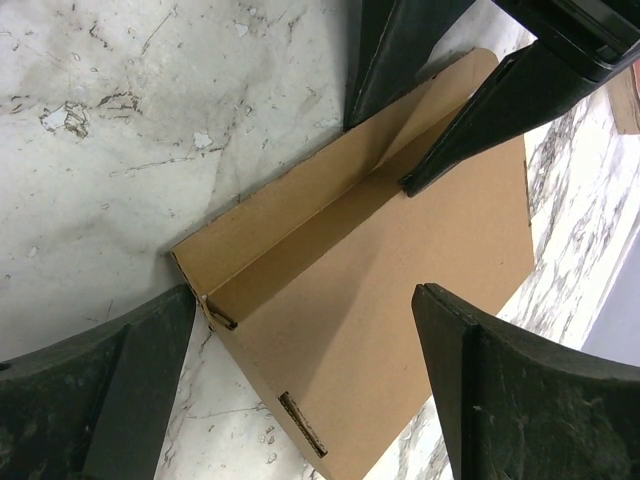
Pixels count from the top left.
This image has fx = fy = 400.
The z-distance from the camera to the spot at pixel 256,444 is 20.0 centimeters.
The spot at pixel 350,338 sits 17.5 centimeters from the camera.
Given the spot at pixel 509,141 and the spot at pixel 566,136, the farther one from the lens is the spot at pixel 566,136.
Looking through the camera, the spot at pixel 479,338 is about 9.2 centimeters away.
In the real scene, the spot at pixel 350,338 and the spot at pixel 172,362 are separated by 7.9 centimeters, point to point.
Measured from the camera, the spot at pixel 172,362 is 12.4 centimeters away.
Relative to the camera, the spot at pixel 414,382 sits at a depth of 21.5 centimeters.
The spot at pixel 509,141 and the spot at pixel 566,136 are 16.1 centimeters apart.
